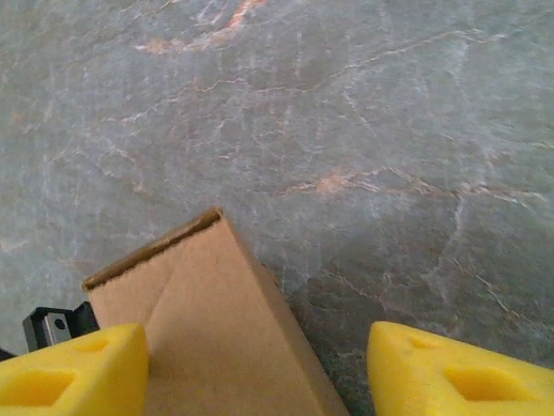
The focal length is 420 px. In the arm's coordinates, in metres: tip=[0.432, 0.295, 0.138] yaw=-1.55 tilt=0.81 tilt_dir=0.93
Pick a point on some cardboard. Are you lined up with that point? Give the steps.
Cardboard: at (237, 375)
Where the gripper would land, going straight down: (424, 266)
Offset right in the image ~ -0.005 m
Offset up in the image ~ -0.009 m
Image right, in the arm's axes = (cos(yaw), sin(yaw)) = (cos(-1.55), sin(-1.55)) = (0.021, -1.000)
Image up, in the arm's axes = (-sin(yaw), cos(yaw)) = (1.000, 0.021)
Move = offset right * image right + offset up * image up = -0.005 * (0.021, -1.000) + (-0.009) * (1.000, 0.021) = (-0.009, 0.005) m
New position = tip + move = (0.432, 0.295) + (-0.009, 0.005) = (0.423, 0.300) m
Length of the move = sqrt((-0.009)**2 + 0.005**2) = 0.010 m
Lined up (within 0.02 m)? 0.010 < 0.02, so yes
